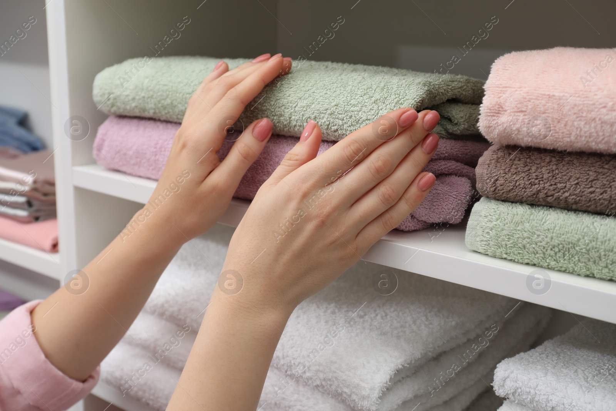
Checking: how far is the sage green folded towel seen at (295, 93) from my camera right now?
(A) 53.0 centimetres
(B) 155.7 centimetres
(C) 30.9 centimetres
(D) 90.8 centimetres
A
